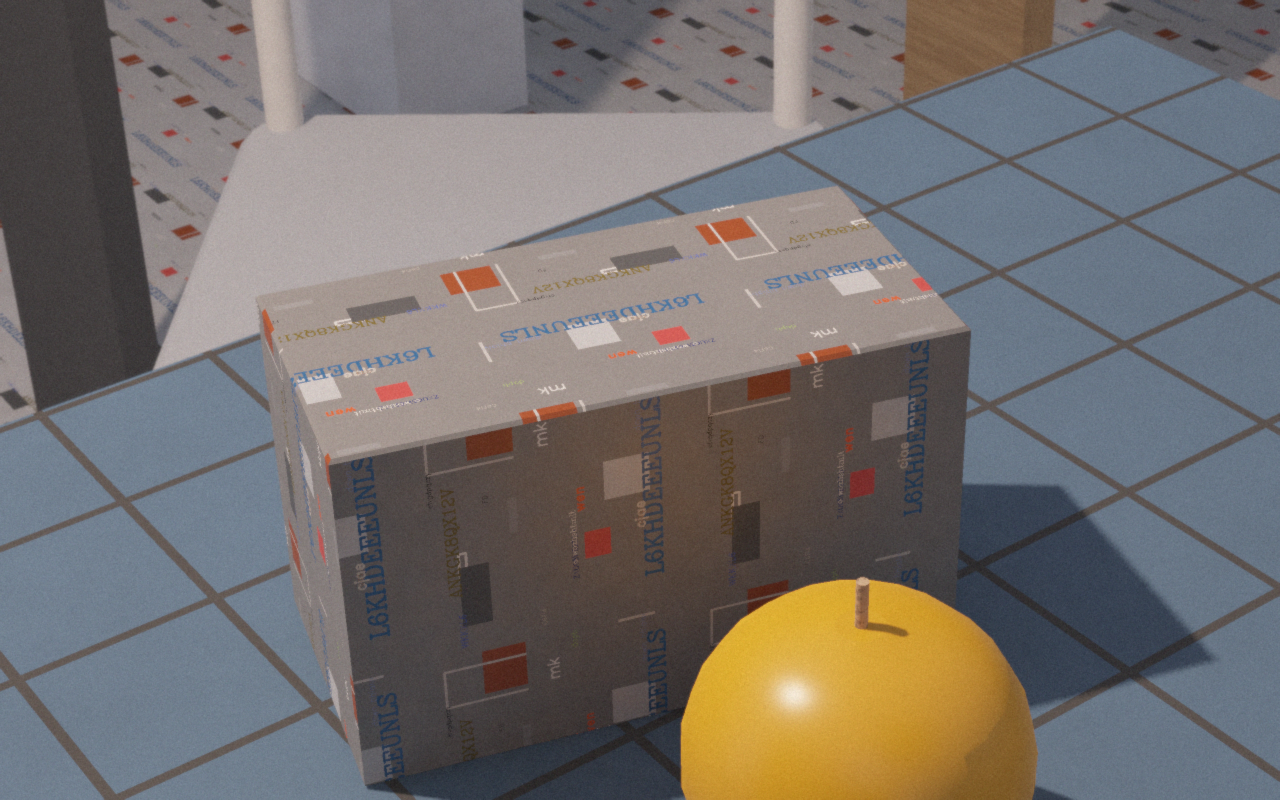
(1) I'd like the distance from the camera to the box at x=602, y=464.
Solution: 483 mm
(2) For point x=845, y=740 and point x=49, y=127, which is farther from the camera?
Solution: Point x=49, y=127
(3) So which is further, point x=195, y=25 or point x=485, y=584?
Solution: Point x=195, y=25
(4) Is point x=878, y=574 nearer the camera than point x=827, y=145 is?
Solution: Yes
(5) Need depth of point x=777, y=480 from the camera.
Solution: 500 mm
(6) Please determine how far apart the box at x=602, y=464 and point x=845, y=740 are.
Solution: 84 mm
